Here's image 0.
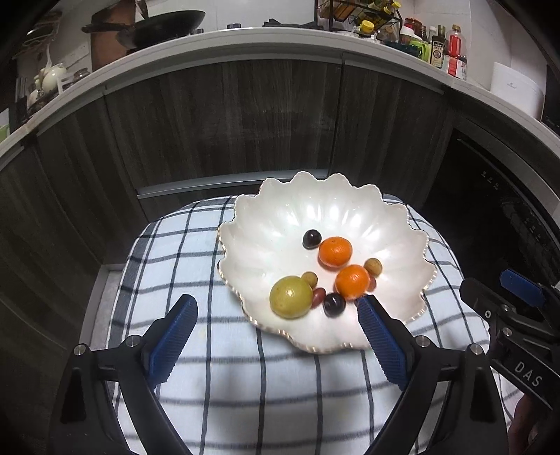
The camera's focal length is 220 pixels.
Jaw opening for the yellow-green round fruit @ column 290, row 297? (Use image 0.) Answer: 4.8 centimetres
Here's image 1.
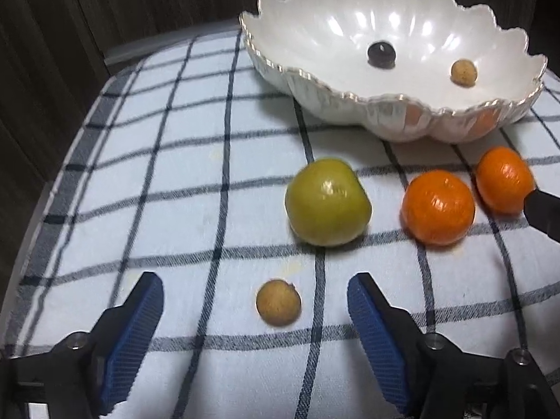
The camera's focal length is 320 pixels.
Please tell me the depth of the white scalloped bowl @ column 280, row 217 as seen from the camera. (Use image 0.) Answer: 34.3 centimetres
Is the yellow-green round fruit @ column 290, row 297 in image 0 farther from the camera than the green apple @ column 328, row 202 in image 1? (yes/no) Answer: Yes
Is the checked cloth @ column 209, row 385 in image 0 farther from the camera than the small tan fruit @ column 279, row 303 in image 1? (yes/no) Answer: Yes
